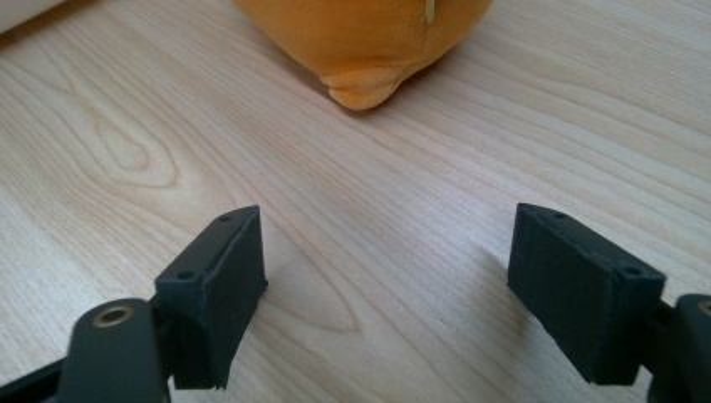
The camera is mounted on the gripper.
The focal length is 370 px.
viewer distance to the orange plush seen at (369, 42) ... 11.0 centimeters
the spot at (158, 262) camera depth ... 10.9 centimeters
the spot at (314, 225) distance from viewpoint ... 11.5 centimeters
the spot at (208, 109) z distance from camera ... 13.9 centimeters
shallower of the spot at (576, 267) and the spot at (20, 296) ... the spot at (576, 267)
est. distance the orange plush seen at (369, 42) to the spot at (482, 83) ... 5.8 centimeters
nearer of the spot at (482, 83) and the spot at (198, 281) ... the spot at (198, 281)
